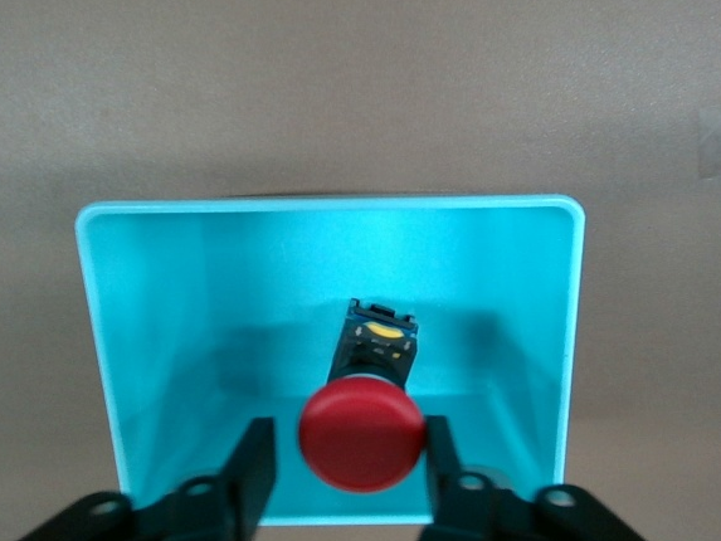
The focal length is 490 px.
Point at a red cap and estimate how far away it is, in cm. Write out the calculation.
Location: (360, 432)
Edges: (362, 376), (362, 491)
Size in the image = 491 - 376 = 115 px
Real size: about 3.9 cm
Depth = focal length * real size / size in the image = 490 * 3.9 / 115 = 16.6 cm
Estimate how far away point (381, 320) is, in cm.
21.6
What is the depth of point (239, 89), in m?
0.198
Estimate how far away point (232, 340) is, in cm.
22.9
